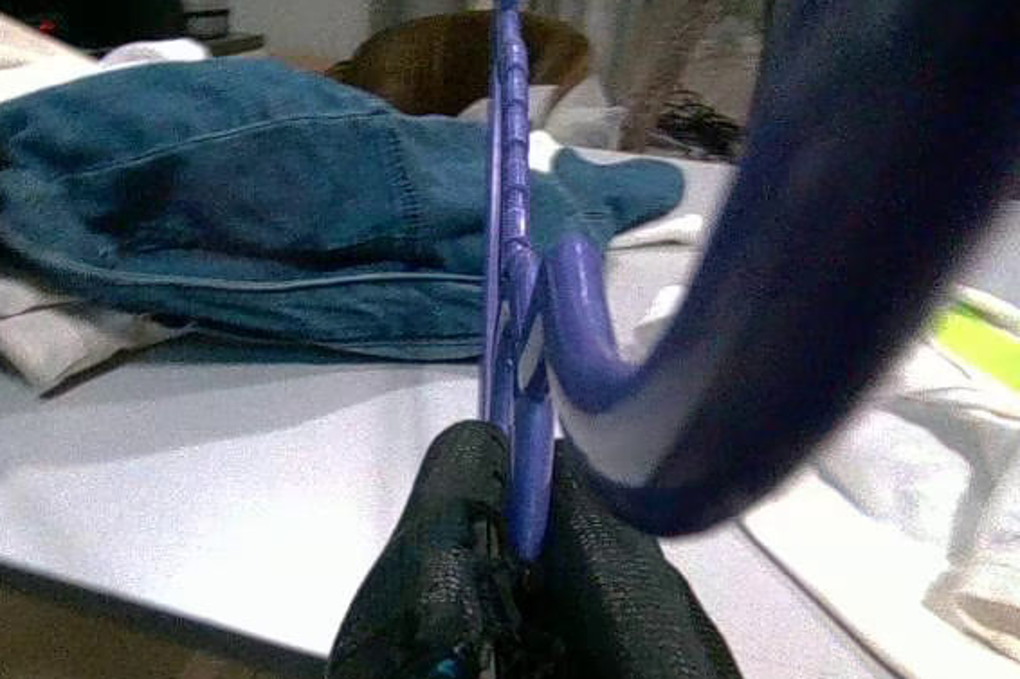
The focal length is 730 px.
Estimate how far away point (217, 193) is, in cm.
31.5
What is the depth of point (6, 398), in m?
0.313
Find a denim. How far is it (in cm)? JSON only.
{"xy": [253, 199], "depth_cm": 32.6}
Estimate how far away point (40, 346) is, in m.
0.306
